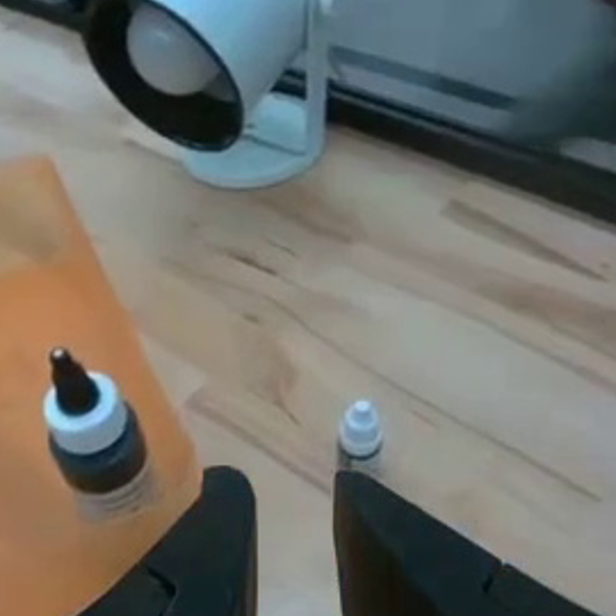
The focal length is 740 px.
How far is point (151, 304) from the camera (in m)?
0.436
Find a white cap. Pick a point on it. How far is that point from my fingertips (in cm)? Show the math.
Where the fingertips would meet: pixel (297, 500), depth ≈ 10.9 cm
White cap: pixel (361, 432), depth ≈ 31.6 cm
Forward = object depth - fingertip depth = 31.6 - 10.9 = 20.7 cm
Right of the fingertips ≈ 4.7 cm
Down from the fingertips ≈ 0.6 cm
Distance = sqrt(forward^2 + right^2 + down^2) = sqrt(20.7^2 + 4.7^2 + 0.6^2) = 21.2 cm
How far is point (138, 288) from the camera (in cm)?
44.6
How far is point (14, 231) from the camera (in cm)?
45.3
